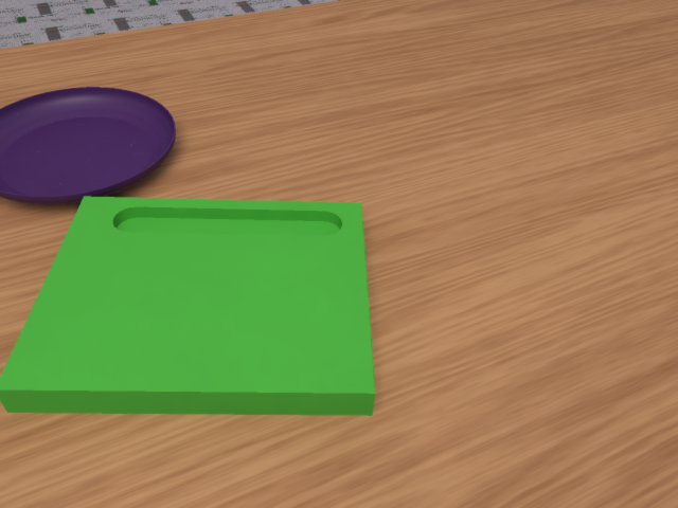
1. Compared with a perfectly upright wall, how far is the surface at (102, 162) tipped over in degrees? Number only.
90
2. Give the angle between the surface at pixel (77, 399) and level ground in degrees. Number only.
90
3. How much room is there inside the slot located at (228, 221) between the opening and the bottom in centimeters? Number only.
0.8
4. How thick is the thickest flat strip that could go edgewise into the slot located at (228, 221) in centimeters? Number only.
2.3
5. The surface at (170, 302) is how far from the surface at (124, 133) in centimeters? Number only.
19.4
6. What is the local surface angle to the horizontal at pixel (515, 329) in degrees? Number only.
0
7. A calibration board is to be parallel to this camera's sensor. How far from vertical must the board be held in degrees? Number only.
43
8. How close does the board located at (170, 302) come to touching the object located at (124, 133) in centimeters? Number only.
0.4
